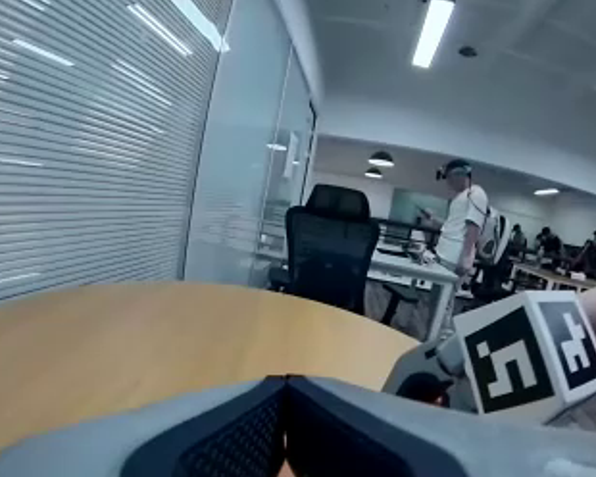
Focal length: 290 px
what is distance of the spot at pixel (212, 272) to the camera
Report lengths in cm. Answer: 169 cm
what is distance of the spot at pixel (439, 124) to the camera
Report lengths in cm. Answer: 406 cm
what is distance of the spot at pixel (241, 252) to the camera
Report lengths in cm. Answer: 211 cm
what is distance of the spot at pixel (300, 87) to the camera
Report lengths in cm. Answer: 302 cm
